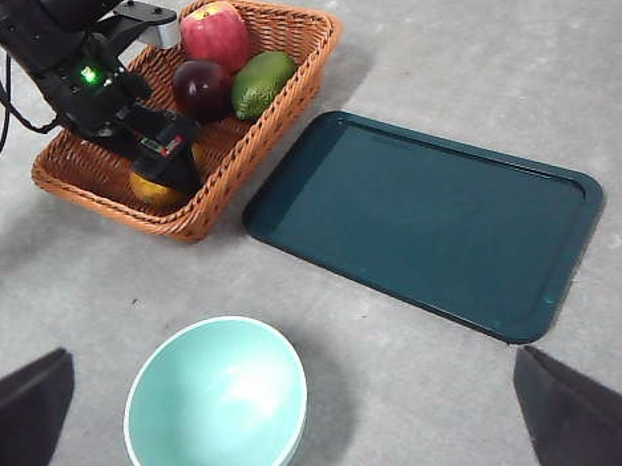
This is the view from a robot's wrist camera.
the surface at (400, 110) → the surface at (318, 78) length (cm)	9
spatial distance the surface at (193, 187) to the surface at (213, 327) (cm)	15
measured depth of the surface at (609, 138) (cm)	51
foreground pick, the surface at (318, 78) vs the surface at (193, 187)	surface at (193, 187)
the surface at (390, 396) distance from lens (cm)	42
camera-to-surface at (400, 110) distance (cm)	58
